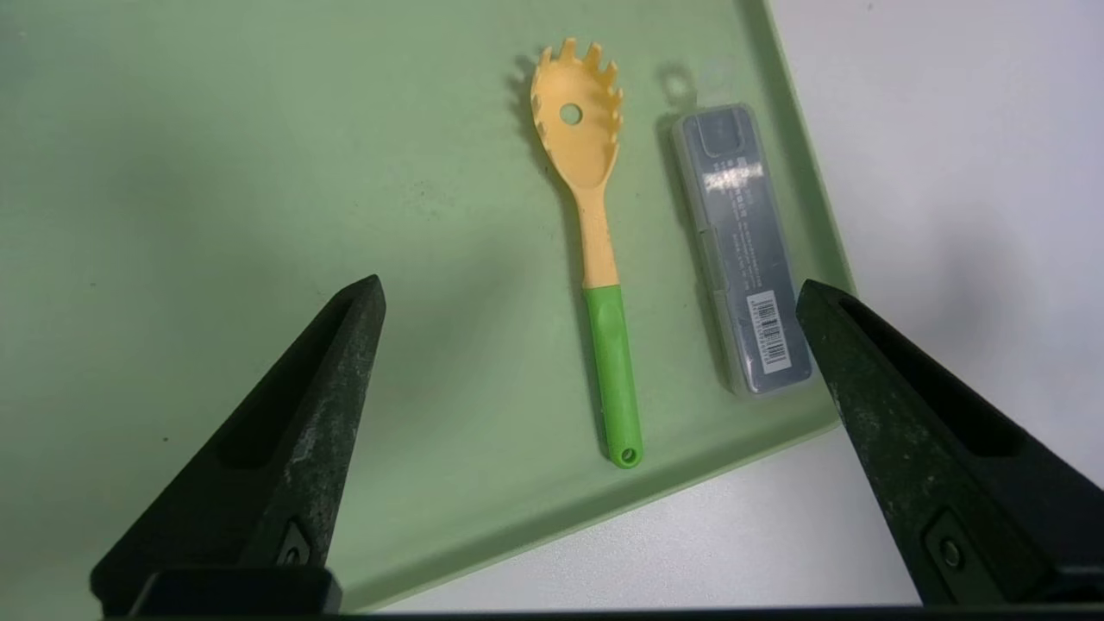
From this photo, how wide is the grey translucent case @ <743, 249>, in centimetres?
roughly 3.6 centimetres
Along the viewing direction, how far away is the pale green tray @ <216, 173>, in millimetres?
roughly 219 millimetres
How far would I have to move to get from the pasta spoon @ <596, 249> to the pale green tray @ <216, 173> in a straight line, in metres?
roughly 0.154 metres
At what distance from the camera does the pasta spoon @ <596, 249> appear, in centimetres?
roughly 22.8 centimetres
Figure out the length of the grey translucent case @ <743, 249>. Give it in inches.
roughly 4.9 inches
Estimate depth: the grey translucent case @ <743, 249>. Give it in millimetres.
roughly 236 millimetres
